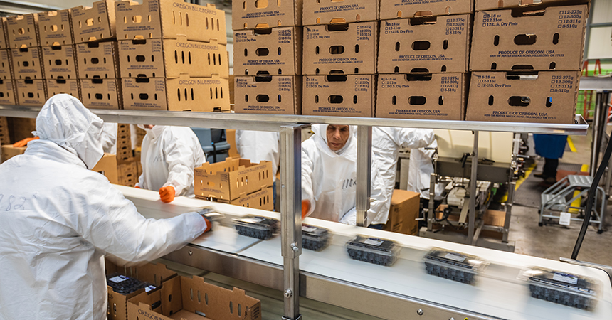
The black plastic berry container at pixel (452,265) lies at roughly 1.62 m from the camera.
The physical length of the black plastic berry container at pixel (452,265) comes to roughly 0.21 m.
